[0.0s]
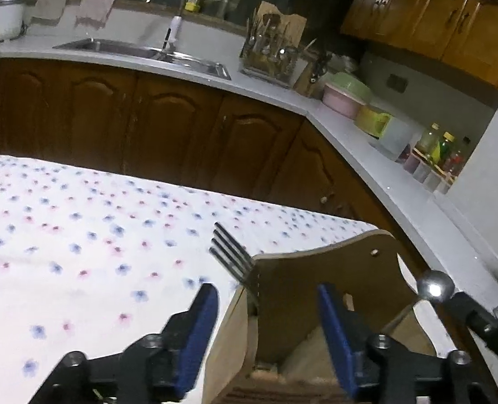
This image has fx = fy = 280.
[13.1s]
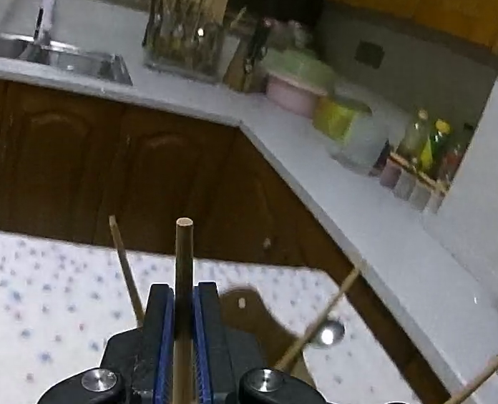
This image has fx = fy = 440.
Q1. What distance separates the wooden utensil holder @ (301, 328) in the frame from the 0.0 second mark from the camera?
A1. 19.4 centimeters.

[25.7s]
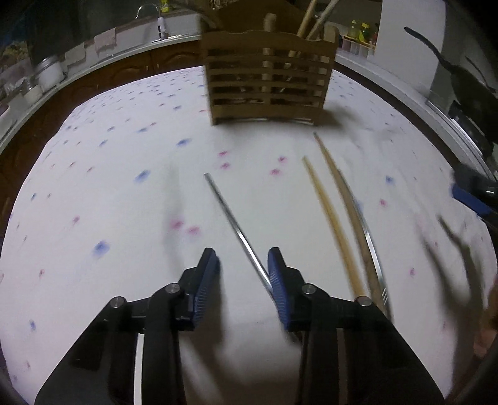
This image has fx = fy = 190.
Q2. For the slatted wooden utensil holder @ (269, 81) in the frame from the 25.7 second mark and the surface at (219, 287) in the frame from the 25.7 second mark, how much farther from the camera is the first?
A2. 6.3 centimeters.

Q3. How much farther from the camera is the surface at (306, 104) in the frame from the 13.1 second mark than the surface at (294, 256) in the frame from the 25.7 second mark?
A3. 153.4 centimeters.

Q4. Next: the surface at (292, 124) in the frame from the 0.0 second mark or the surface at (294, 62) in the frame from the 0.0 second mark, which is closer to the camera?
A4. The surface at (292, 124) in the frame from the 0.0 second mark.

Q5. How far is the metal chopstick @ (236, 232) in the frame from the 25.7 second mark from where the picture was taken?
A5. 13.5 centimeters.

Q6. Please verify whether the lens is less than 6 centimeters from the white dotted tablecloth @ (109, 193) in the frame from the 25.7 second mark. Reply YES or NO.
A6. NO.

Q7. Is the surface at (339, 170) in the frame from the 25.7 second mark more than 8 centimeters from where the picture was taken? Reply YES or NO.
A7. YES.

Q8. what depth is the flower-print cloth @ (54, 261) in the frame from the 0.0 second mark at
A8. 24.3 centimeters.

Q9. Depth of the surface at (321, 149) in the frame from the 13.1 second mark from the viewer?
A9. 135.5 centimeters.

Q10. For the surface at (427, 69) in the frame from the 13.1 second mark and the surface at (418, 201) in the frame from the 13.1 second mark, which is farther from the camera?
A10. The surface at (427, 69) in the frame from the 13.1 second mark.

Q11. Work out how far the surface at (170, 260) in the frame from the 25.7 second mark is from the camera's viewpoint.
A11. 12.2 centimeters.

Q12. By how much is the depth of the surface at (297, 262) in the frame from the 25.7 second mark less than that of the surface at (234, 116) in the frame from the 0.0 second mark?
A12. 97.4 centimeters.

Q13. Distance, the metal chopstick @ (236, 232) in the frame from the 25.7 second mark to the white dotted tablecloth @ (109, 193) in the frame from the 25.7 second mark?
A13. 12.9 centimeters.

